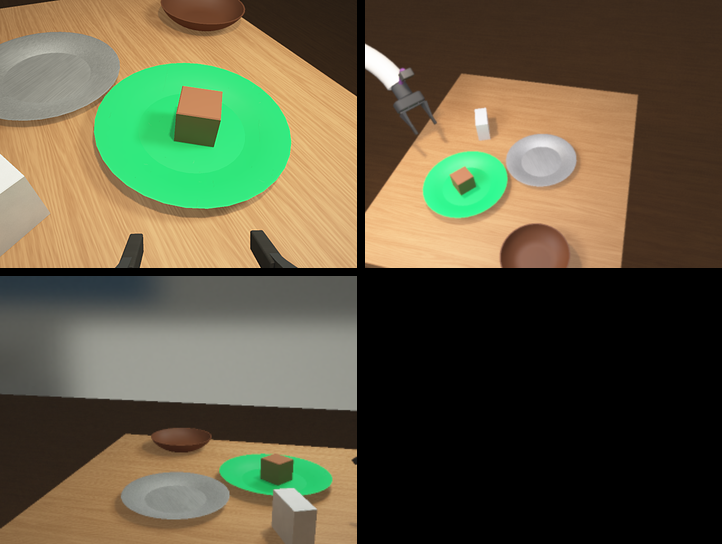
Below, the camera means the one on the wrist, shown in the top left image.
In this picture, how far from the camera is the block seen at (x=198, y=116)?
303 mm, roughly.
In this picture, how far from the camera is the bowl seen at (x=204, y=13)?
597 mm, roughly.
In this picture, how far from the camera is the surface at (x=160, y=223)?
274 mm, roughly.
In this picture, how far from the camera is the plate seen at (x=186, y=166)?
318 mm, roughly.
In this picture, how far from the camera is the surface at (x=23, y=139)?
335 mm, roughly.
